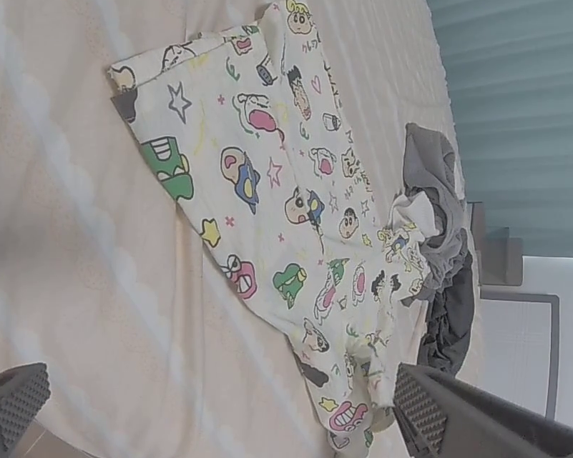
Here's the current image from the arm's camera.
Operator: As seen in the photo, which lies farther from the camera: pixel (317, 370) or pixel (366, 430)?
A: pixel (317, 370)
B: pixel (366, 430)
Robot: B
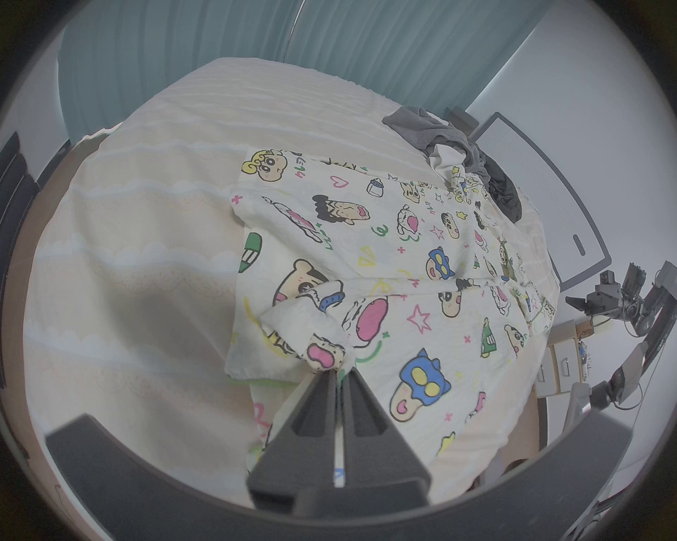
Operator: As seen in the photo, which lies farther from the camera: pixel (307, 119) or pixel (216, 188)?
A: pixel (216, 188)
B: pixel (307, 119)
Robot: B
